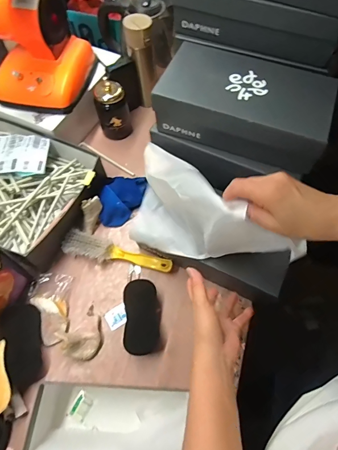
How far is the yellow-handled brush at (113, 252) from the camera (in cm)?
67.8
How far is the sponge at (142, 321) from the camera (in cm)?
62.8
